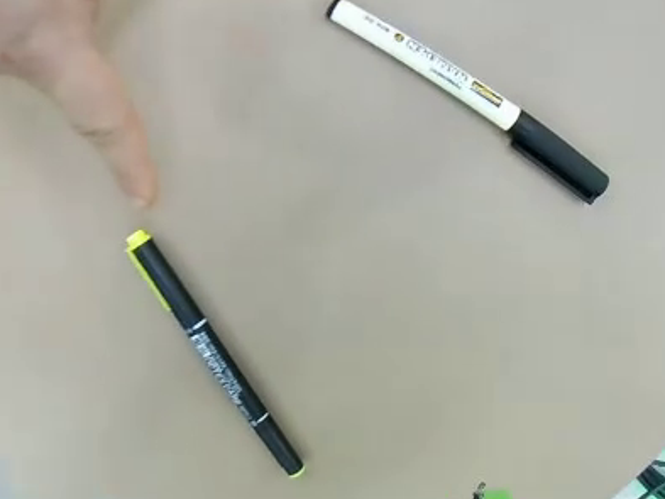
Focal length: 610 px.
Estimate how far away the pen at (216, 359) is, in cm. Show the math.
Actual span ≈ 13.3 cm
Edges: (132, 235), (295, 476)
Apparent span = sqrt((295 - 132)^2 + (476 - 235)^2) = 291 px
Distance = focal length * actual span / apparent span = 610 * 13.3 / 291 = 27.9 cm
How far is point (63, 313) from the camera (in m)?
0.276
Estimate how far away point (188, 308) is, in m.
0.262
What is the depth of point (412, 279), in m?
0.260
